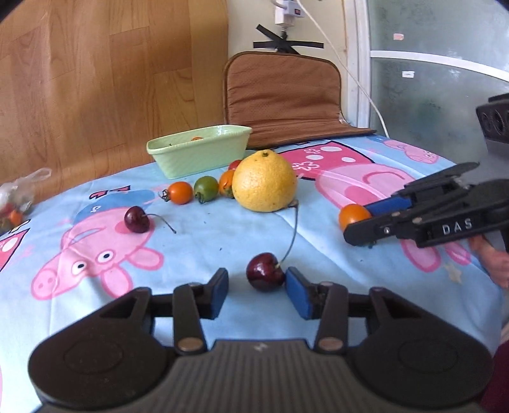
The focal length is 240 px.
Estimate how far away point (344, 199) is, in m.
0.26
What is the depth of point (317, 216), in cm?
23.2
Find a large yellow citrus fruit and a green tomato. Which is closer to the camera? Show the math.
Large yellow citrus fruit: at (264, 185), depth ~ 21.8 cm
Green tomato: at (205, 187), depth ~ 26.1 cm
Depths: 21.8 < 26.1
Answer: large yellow citrus fruit
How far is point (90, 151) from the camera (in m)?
0.43
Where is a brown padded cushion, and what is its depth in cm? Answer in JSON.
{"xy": [287, 96], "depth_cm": 57.4}
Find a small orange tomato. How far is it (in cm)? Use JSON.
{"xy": [354, 213], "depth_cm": 19.8}
